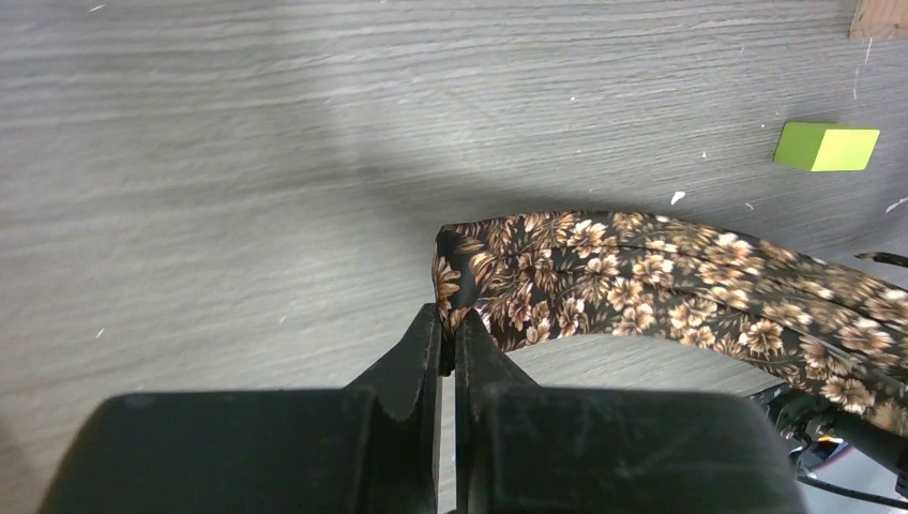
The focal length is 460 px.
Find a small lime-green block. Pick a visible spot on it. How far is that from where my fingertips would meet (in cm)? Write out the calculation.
Where the fingertips would meet: pixel (446, 315), depth ≈ 14.9 cm
Small lime-green block: pixel (821, 147), depth ≈ 26.0 cm
Forward = object depth − fingertip depth = 26.0 − 14.9 = 11.1 cm
Right of the fingertips ≈ 21.1 cm
Down from the fingertips ≈ -8.2 cm
Straight-line distance = √(forward² + right² + down²) = √(11.1² + 21.1² + (-8.2)²) = 25.2 cm
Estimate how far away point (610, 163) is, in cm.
24.0
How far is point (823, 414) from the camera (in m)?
0.427
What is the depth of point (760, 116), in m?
0.267
